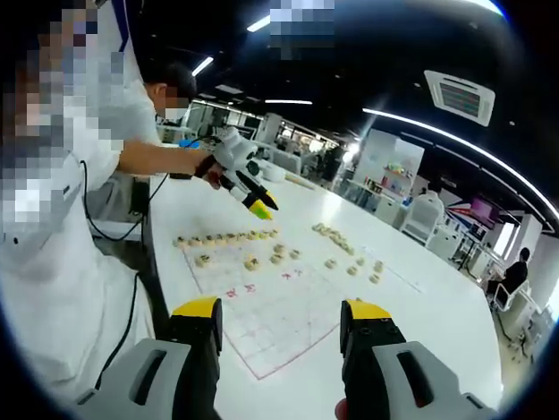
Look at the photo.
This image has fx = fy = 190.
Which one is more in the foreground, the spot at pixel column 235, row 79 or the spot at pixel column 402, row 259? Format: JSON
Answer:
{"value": "spot at pixel column 402, row 259"}
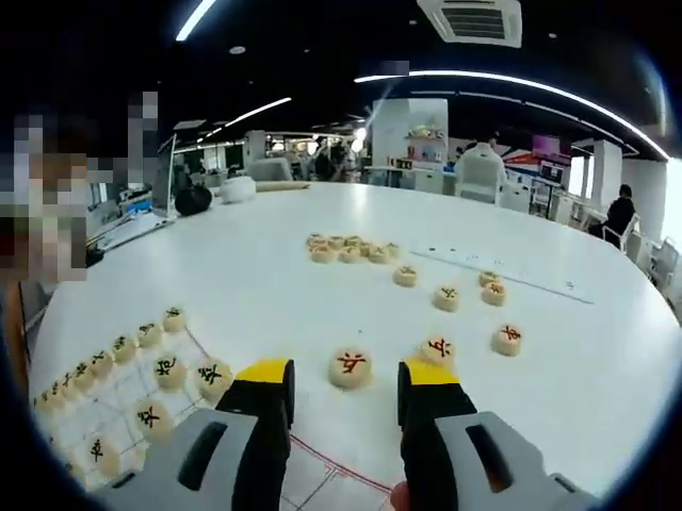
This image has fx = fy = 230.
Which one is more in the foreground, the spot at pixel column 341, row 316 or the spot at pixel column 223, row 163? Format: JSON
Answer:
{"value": "spot at pixel column 341, row 316"}
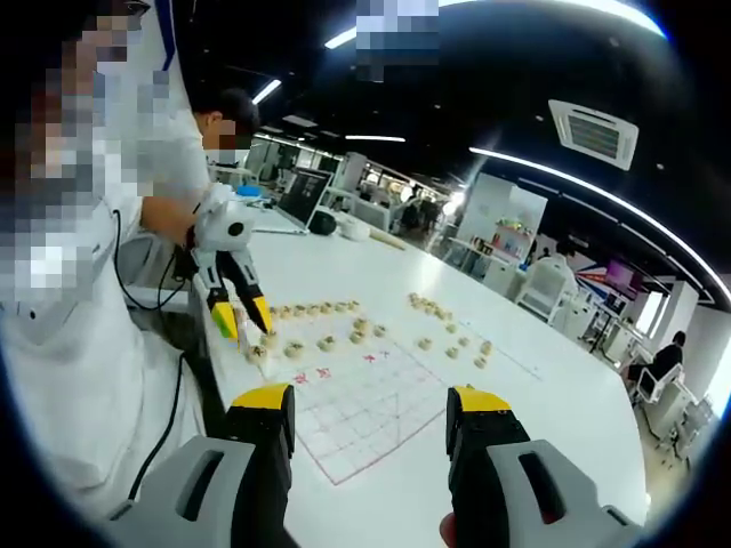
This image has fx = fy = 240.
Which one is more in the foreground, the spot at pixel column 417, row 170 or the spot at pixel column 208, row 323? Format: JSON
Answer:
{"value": "spot at pixel column 208, row 323"}
